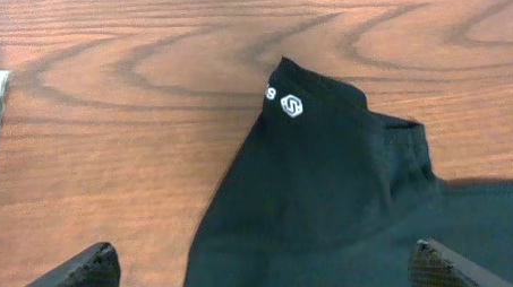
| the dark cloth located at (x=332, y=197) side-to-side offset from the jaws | Right: 5.2 centimetres. |
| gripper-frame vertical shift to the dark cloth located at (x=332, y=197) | Down: 10.0 centimetres. |
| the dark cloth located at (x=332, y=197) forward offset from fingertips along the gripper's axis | 16.3 centimetres. |
